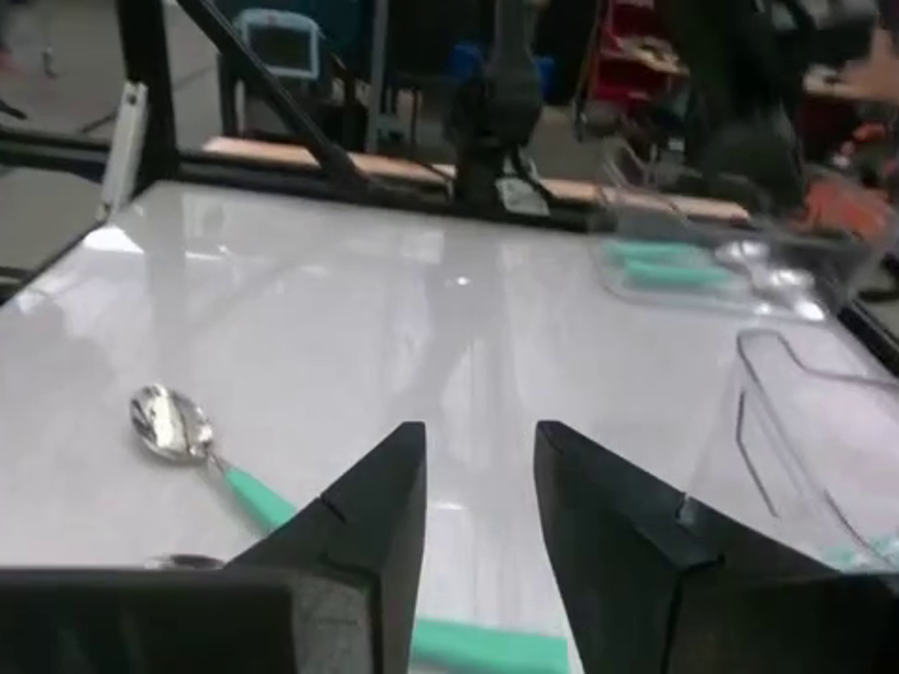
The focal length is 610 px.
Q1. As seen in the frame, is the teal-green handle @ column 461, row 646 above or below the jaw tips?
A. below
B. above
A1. A.

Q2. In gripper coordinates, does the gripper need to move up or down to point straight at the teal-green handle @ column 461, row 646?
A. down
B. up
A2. A.

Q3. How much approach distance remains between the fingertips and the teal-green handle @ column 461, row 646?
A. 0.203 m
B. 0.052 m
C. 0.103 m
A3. C.

